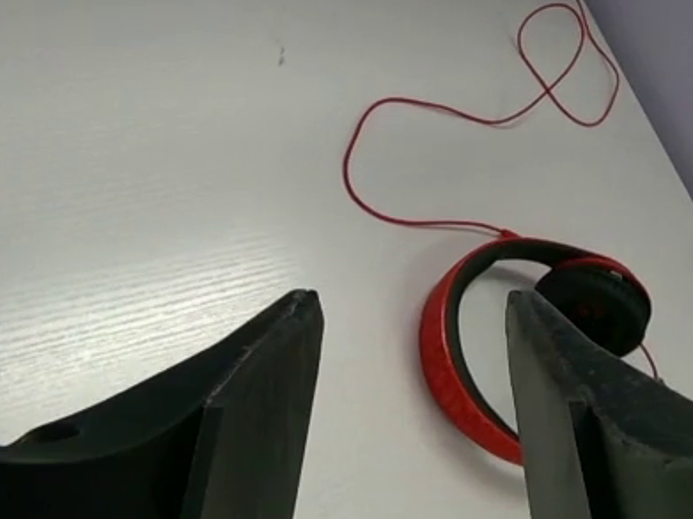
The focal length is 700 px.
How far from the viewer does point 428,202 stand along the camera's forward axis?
54.0cm

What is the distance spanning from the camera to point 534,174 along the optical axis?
61.5cm

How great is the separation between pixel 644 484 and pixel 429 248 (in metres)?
0.475

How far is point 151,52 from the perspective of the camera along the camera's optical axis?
1.556ft

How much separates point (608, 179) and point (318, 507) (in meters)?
0.441

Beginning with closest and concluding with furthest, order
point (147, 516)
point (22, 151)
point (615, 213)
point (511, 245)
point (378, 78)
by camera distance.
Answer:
1. point (147, 516)
2. point (22, 151)
3. point (511, 245)
4. point (378, 78)
5. point (615, 213)

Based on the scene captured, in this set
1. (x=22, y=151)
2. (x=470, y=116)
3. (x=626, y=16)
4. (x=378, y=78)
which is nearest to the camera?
(x=22, y=151)

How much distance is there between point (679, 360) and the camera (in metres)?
0.616

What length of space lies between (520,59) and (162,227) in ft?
1.371

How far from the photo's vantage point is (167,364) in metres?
0.402

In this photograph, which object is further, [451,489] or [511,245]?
[511,245]

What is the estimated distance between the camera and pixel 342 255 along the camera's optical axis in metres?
0.484

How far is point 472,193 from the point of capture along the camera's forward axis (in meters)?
0.567

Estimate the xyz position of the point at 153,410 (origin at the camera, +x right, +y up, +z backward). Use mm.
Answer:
(-23, -18, -88)

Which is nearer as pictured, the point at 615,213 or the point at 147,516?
the point at 147,516

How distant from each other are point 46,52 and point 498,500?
1.336 feet

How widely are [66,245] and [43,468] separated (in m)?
0.373

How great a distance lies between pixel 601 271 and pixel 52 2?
1.348 feet

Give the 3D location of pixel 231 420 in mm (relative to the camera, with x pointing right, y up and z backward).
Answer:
(-14, -20, -92)

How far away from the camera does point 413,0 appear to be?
0.631 metres

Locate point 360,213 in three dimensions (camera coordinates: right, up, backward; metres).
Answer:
(0.011, 0.034, -0.505)

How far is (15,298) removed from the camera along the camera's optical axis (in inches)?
14.92

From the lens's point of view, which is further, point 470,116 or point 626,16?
point 626,16
